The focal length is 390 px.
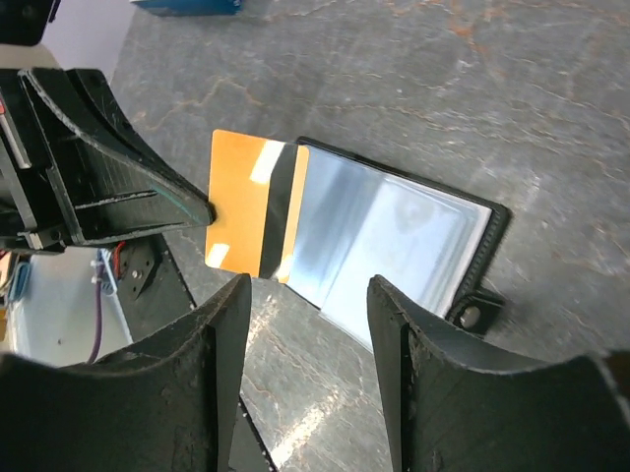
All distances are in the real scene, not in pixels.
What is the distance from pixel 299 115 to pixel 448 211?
0.14 m

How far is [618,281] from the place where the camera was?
158mm

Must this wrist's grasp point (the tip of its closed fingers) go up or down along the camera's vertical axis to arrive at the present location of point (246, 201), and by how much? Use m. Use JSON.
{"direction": "up", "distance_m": 0.038}

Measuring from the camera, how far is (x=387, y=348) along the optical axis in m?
0.11

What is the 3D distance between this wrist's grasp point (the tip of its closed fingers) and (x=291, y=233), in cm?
7.4

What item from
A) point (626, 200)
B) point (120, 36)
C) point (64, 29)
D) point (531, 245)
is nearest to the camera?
point (626, 200)

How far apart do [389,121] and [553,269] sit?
0.12 m

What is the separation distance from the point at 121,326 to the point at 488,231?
430mm

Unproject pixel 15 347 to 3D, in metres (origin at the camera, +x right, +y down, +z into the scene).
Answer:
(-0.616, 0.228, 0.788)

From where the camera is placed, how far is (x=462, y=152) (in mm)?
206

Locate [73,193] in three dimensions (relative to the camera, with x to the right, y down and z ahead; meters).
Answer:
(-0.138, -0.025, 0.219)

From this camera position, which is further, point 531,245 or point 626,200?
point 531,245

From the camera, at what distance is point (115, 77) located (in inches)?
21.75

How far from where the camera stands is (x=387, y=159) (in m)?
0.24

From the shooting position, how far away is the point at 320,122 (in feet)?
0.91

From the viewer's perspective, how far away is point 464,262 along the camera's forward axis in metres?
0.19

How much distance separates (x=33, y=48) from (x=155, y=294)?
0.830 feet

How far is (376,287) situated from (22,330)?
0.89 metres

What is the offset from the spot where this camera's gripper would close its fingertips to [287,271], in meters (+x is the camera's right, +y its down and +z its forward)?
(-0.013, 0.003, 0.079)

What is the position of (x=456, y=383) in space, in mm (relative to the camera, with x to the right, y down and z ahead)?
(22, 23, 60)

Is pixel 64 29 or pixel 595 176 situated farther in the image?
pixel 64 29

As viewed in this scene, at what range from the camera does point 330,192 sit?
254 mm

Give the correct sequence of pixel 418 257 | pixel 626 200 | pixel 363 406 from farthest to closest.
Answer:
pixel 363 406 > pixel 418 257 > pixel 626 200

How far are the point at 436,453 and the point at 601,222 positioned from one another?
0.465 ft

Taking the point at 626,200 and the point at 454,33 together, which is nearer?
the point at 626,200

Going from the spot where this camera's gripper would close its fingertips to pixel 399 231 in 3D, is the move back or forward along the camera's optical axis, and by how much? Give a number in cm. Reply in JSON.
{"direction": "forward", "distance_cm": 6.8}

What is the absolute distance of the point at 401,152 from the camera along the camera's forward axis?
231 millimetres
